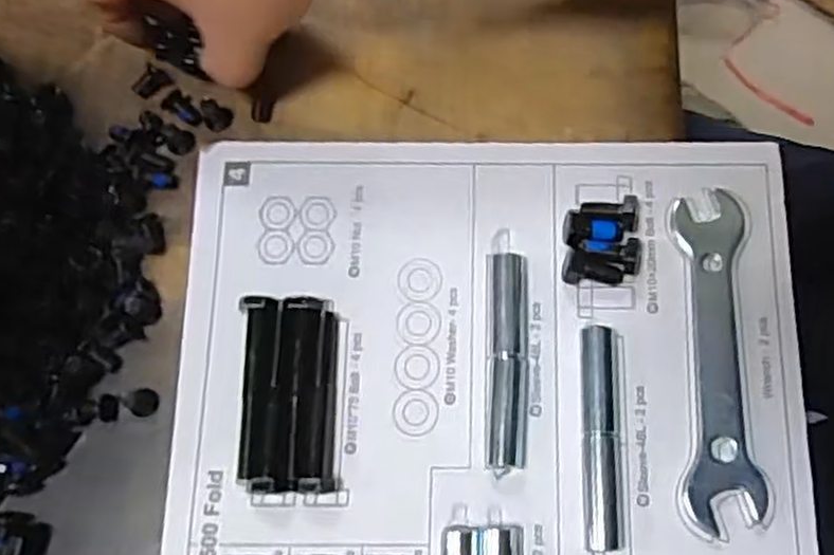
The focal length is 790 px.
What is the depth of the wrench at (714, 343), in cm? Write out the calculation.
Edges: (704, 204), (717, 539)
Physical span across the line of sight ≈ 15.1 cm
Apparent span = √((717 - 704)² + (539 - 204)²) = 335 px
Distance = focal length · physical span / apparent span = 790 · 15.1 / 335 = 35.6 cm
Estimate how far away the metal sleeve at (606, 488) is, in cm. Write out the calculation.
Edges: (602, 434), (606, 554)
Physical span across the line of sight ≈ 5.3 cm
Apparent span = √((606 - 602)² + (554 - 434)²) = 120 px
Distance = focal length · physical span / apparent span = 790 · 5.3 / 120 = 34.9 cm
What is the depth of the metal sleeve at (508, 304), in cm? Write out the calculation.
Edges: (506, 251), (510, 358)
Physical span across the line of sight ≈ 4.9 cm
Apparent span = √((510 - 506)² + (358 - 251)²) = 107 px
Distance = focal length · physical span / apparent span = 790 · 4.9 / 107 = 36.2 cm
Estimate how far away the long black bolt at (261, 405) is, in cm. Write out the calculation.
Edges: (261, 298), (255, 489)
Physical span across the line of sight ≈ 8.5 cm
Apparent span = √((261 - 255)² + (489 - 298)²) = 191 px
Distance = focal length · physical span / apparent span = 790 · 8.5 / 191 = 35.2 cm
